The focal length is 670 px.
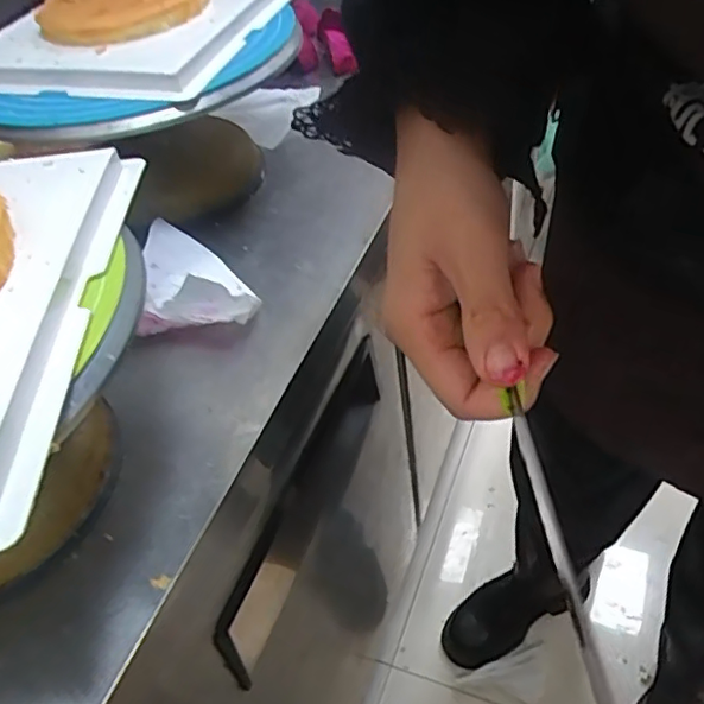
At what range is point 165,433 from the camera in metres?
0.448

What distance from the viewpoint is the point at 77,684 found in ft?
1.126

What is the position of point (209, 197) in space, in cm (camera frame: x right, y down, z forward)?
(-13.5, -14.6, 63.9)

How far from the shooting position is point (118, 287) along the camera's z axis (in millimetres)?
340

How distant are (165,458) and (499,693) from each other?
0.863 metres

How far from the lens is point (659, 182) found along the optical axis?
428mm

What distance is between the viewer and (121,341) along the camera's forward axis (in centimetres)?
32.5

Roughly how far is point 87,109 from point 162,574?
0.328 metres

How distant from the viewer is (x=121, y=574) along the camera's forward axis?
1.256ft

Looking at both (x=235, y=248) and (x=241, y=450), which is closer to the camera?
(x=241, y=450)

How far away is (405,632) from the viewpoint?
113.1 centimetres

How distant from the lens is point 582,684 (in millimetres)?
1061

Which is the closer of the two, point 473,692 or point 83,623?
point 83,623

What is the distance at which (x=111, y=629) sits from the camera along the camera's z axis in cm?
36.1

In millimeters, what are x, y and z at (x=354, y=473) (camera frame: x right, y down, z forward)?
(3, 135, 746)

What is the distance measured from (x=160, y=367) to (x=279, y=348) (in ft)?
0.281

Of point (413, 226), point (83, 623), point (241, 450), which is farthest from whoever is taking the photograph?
point (241, 450)

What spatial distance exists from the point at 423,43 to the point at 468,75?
0.112 feet

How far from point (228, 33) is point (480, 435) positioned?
1.037m

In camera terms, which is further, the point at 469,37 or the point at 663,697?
the point at 663,697

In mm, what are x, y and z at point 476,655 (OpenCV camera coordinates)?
(200, 488, 1075)

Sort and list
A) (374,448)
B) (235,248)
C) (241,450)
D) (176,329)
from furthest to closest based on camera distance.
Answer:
(374,448) → (235,248) → (176,329) → (241,450)

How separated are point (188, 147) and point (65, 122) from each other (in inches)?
6.49
